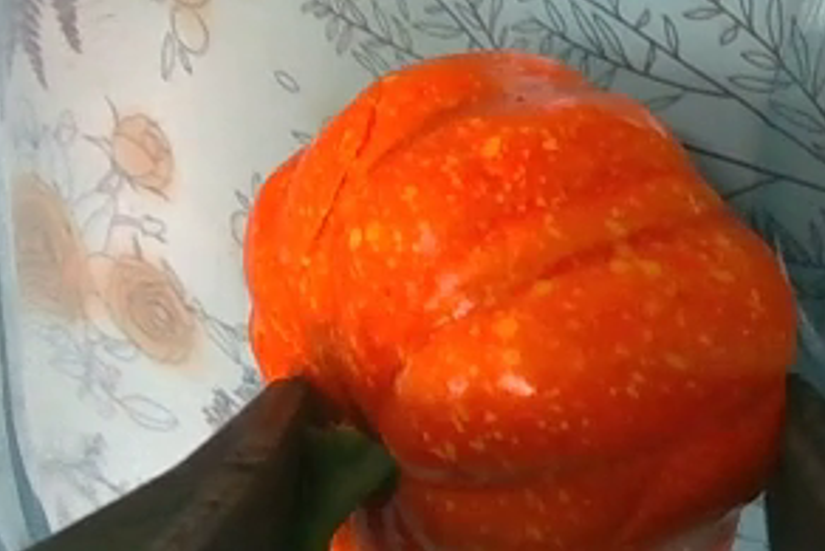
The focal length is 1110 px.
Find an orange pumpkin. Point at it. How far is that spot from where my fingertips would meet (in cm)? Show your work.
Where the fingertips would meet: at (550, 407), depth ≈ 14.9 cm
Orange pumpkin: at (498, 272), depth ≈ 12.0 cm
Forward = object depth − fingertip depth = 12.0 − 14.9 = -2.9 cm
Right of the fingertips ≈ -0.5 cm
Down from the fingertips ≈ -1.8 cm
Distance = √(forward² + right² + down²) = √((-2.9)² + (-0.5)² + (-1.8)²) = 3.4 cm
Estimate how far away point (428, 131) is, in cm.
13.1
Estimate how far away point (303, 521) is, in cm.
12.4
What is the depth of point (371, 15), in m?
0.19
